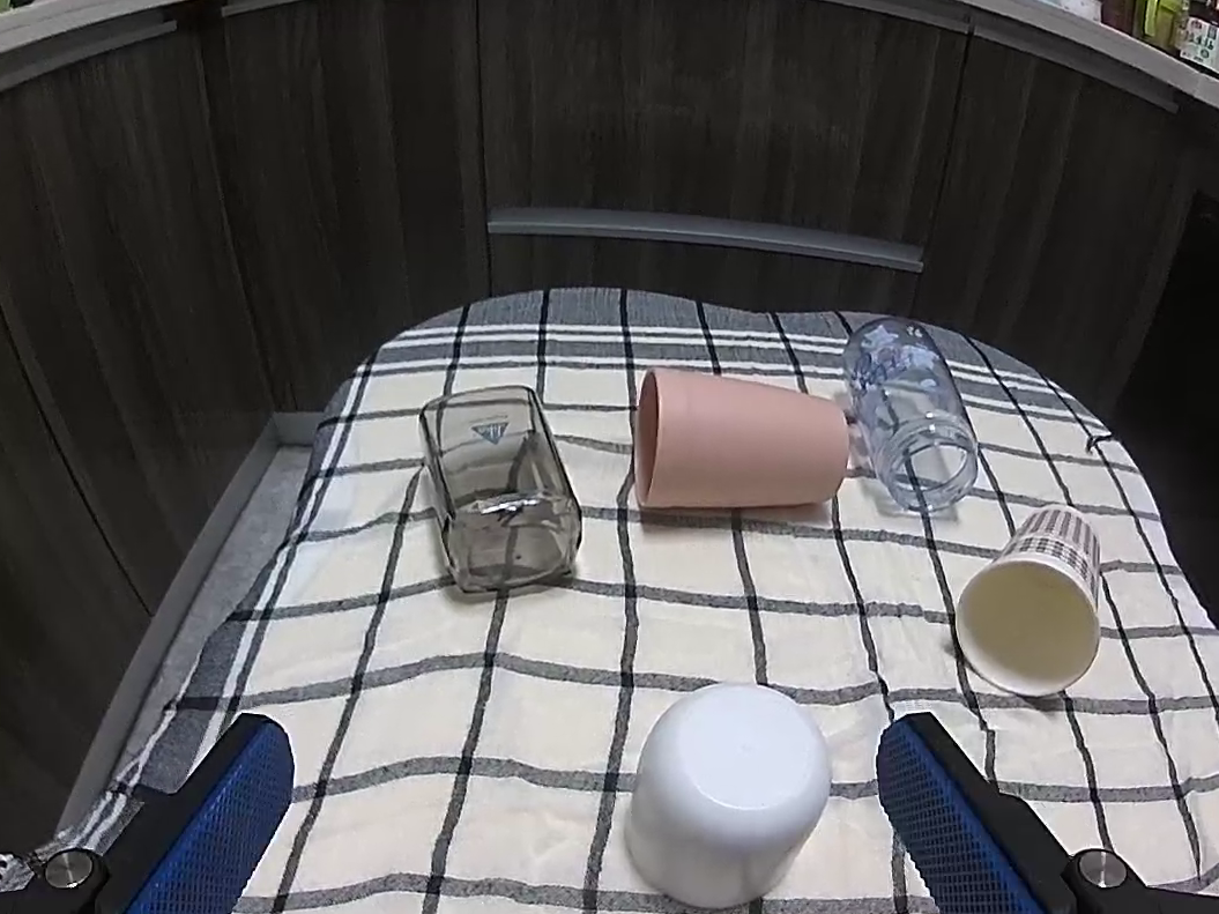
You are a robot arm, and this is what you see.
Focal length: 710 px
Query: Which direction, right or left, is a sideways-moving arm going if it passes over the pink cup at pixel 737,440 before the plaid paper cup at pixel 1033,602?
Result: right
Query: A crop window is centered on the plaid paper cup at pixel 1033,602. To re-center it on the pink cup at pixel 737,440, which way should it slide, left or right?
Result: left
